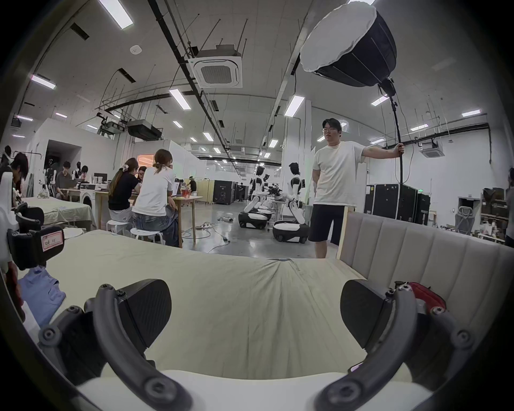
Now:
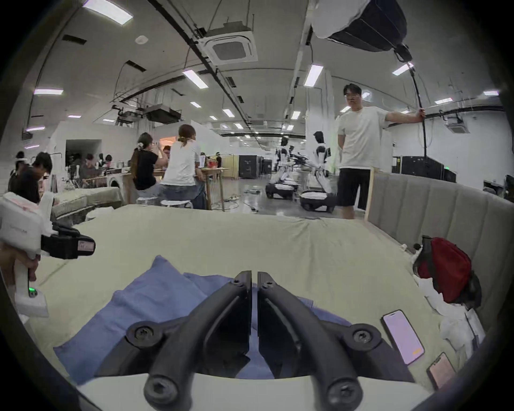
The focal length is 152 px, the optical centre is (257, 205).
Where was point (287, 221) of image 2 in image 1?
[258, 264]
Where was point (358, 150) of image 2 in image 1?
[333, 186]
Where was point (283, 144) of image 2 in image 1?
[258, 173]
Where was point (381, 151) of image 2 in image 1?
[355, 185]
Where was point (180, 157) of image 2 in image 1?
[153, 184]
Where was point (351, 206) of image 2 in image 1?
[324, 241]
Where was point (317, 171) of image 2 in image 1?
[290, 203]
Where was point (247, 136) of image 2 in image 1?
[225, 160]
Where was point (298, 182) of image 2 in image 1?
[271, 210]
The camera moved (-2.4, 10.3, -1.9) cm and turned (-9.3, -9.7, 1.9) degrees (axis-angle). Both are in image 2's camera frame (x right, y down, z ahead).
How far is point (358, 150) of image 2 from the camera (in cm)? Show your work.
In image 1: (333, 186)
Lens distortion: too large to triangulate
Estimated depth ~ 113.8 cm
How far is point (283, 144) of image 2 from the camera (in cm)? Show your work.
In image 1: (258, 173)
Lens distortion: small
Without the rotation = (258, 173) rotated by (9.3, 9.7, -1.9) degrees = (283, 145)
Parallax in y = 145 - 144 = 1 px, too small to triangulate
Estimated depth ~ 348.0 cm
